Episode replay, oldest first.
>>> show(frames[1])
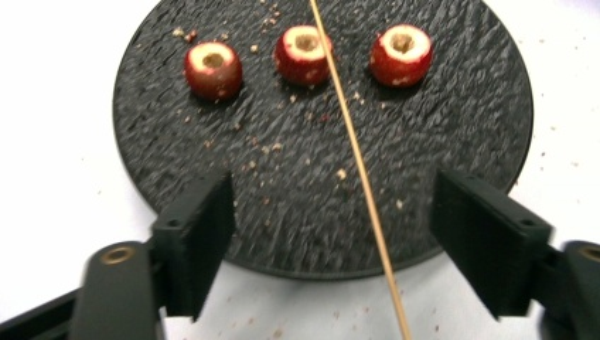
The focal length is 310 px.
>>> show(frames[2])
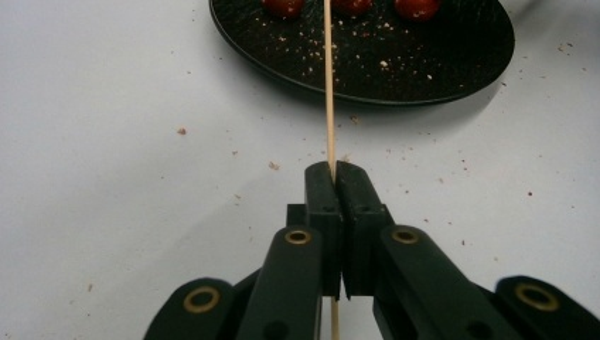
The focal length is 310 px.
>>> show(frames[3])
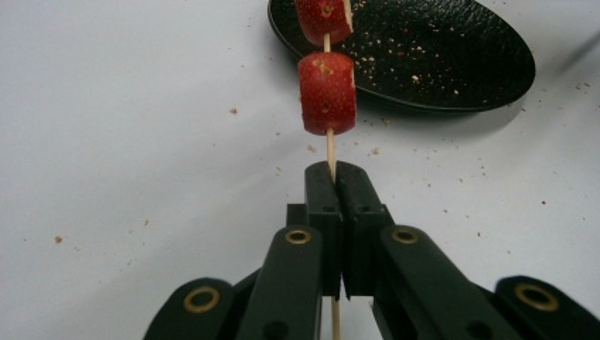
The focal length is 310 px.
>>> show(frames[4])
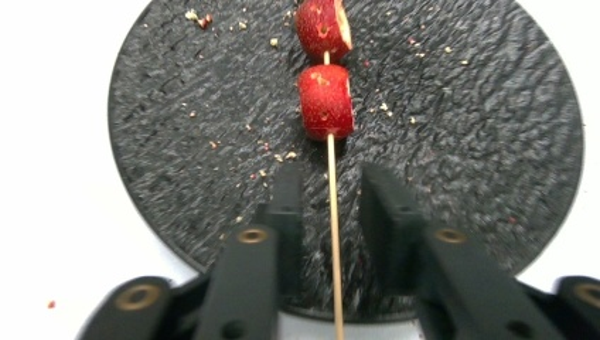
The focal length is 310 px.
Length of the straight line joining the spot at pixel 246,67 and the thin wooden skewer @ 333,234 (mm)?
93 millimeters
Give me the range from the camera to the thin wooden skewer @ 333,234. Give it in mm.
116 millimeters
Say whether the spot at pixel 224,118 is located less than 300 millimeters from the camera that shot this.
Yep
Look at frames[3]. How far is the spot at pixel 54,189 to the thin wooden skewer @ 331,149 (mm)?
133 millimeters
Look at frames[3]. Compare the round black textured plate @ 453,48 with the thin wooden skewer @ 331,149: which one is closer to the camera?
The thin wooden skewer
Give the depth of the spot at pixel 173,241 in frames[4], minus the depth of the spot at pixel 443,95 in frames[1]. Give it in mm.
-54 millimeters
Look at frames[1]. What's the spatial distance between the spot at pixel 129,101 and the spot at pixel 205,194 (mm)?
103 millimeters
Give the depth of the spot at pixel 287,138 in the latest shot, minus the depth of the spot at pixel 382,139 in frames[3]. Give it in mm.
-51 millimeters
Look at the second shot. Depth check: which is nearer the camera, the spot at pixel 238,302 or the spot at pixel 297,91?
The spot at pixel 238,302
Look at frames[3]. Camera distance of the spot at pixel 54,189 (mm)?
143 millimeters
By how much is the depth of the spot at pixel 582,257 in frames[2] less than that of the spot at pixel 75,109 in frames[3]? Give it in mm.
31 millimeters
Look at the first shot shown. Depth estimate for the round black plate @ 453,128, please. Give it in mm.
151 millimeters
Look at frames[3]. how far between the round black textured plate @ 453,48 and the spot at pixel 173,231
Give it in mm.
252 millimeters
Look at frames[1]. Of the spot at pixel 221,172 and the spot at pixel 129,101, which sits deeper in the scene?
The spot at pixel 129,101
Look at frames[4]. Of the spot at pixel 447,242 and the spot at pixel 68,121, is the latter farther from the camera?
Yep
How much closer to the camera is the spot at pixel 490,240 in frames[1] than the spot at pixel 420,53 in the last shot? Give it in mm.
89 millimeters
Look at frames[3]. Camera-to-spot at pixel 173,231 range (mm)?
137 millimeters
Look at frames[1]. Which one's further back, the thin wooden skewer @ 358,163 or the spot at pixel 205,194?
The thin wooden skewer @ 358,163
